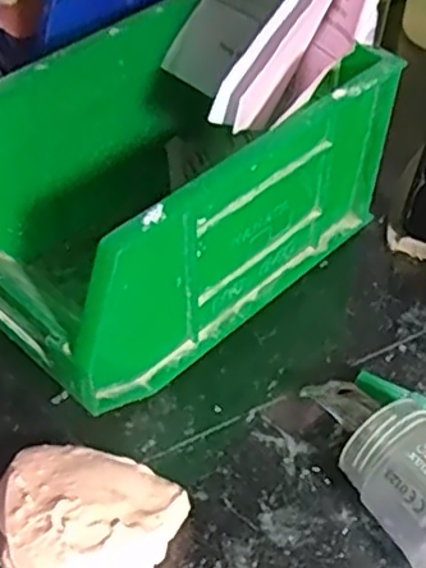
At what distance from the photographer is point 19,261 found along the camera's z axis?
334 mm

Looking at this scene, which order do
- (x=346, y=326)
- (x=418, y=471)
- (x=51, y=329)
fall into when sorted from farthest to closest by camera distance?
(x=346, y=326) > (x=51, y=329) > (x=418, y=471)

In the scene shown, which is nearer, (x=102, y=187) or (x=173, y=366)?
(x=173, y=366)

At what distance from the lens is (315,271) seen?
343 millimetres

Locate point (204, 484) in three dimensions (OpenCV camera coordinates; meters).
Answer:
(-0.003, 0.075, 0.277)

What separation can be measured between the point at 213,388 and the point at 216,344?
2.1 centimetres

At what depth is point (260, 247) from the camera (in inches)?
12.13

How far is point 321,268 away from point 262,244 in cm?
4.7

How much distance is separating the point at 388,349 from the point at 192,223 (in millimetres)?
111

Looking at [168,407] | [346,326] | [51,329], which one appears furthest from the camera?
[346,326]

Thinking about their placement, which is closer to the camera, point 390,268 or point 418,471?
point 418,471

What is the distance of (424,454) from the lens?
9.31 inches

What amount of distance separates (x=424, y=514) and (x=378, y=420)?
3.6 centimetres

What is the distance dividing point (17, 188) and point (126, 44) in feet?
0.24

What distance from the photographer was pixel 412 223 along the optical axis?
0.34m

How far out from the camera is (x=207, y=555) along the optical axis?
257 mm

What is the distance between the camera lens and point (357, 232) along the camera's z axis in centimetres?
35.6

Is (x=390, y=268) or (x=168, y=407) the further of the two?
(x=390, y=268)

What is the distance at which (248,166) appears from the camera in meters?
0.27

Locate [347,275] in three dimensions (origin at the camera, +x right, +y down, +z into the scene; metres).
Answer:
(0.062, -0.004, 0.344)

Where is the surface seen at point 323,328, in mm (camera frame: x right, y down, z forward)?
(48, 19, 326)

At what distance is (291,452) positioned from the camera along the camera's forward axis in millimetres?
284

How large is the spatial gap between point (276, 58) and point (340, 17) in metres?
0.03
